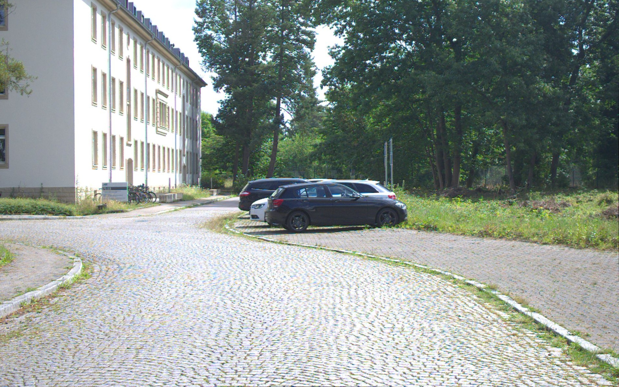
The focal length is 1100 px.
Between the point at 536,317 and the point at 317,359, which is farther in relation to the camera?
the point at 536,317

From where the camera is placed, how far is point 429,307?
1340cm

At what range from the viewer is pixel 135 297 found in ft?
47.4

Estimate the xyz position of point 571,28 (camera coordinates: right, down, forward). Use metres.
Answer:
(17.58, -10.64, 73.70)

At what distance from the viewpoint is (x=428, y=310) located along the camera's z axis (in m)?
13.1

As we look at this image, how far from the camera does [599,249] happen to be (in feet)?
77.1

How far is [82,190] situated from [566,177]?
36.1 m

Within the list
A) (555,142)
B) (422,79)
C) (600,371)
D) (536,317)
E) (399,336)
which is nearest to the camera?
(600,371)

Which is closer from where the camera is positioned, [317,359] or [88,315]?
[317,359]

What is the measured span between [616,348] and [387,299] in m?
4.33

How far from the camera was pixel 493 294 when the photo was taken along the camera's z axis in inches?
601

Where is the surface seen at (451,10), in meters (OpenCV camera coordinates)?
(10.29, -12.72, 79.16)

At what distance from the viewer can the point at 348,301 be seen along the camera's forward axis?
13874 mm

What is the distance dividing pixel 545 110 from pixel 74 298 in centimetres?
5871

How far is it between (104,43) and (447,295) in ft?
163

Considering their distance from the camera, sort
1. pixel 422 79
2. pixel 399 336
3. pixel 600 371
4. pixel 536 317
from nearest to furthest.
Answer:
pixel 600 371 < pixel 399 336 < pixel 536 317 < pixel 422 79

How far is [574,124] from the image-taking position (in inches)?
2914

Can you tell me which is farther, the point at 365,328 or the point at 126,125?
the point at 126,125

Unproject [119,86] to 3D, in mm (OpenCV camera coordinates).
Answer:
(-11279, -6147, 66281)

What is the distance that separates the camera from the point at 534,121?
220 feet

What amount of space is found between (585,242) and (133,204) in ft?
108

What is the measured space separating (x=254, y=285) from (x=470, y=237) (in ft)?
45.4

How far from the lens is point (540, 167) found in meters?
75.3
